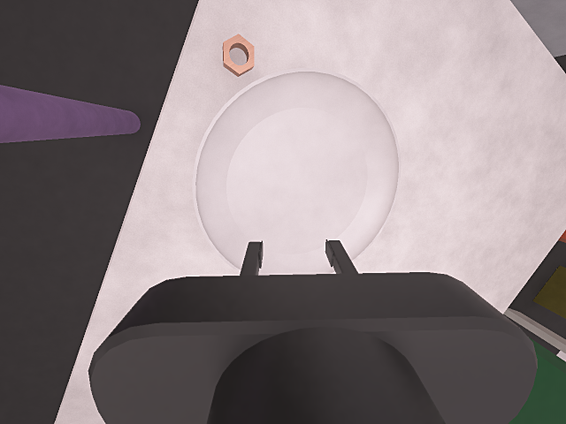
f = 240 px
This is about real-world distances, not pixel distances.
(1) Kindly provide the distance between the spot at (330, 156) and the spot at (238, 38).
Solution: about 138 mm
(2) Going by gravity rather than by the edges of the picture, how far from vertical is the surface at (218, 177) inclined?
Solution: about 69°
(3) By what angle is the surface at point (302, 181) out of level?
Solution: about 0°
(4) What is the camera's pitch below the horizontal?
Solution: about 65°
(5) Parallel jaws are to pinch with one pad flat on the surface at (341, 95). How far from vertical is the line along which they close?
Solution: about 28°
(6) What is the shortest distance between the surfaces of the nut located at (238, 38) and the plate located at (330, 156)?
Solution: about 14 mm
